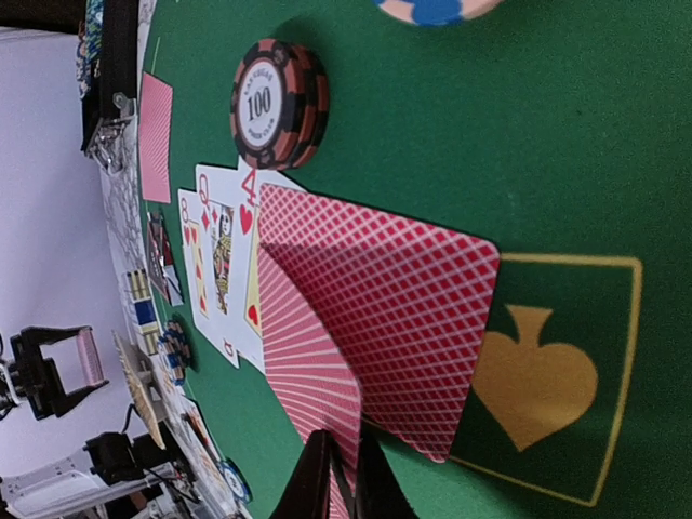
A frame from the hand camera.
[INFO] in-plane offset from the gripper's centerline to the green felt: 33 mm right and 83 mm up.
